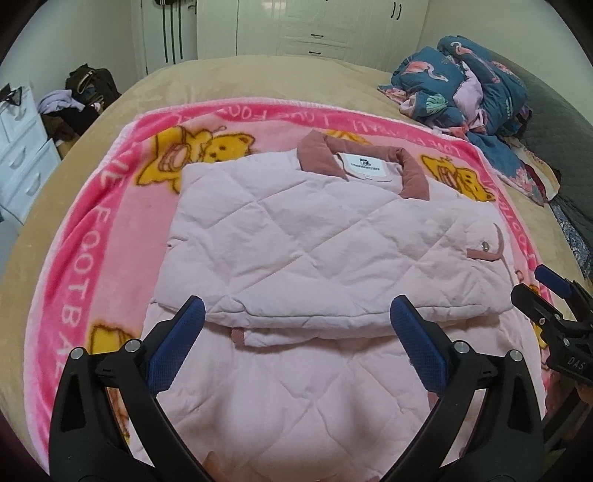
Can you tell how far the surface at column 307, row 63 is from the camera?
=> Approx. 1022 mm
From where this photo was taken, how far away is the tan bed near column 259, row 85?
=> Approx. 677 mm
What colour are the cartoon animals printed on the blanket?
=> The cartoon animals are yellow.
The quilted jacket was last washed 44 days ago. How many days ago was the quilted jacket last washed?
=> It was last washed 44 days ago.
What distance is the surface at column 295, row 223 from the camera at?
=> Approx. 218 mm
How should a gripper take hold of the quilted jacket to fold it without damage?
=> Pinch the fabric gently near its edges, lift it slowly, and avoid pulling on the collar or the snap button.
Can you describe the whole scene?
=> A quilted jacket lies partly folded on a patterned blanket spread over a bed, with black gripper arms reaching in from the bottom and right. A crumpled pile of patterned bedding sits at the upper right. Cabinets stand along the back of the room, and a chest of drawers and some piled clothes are on the left.
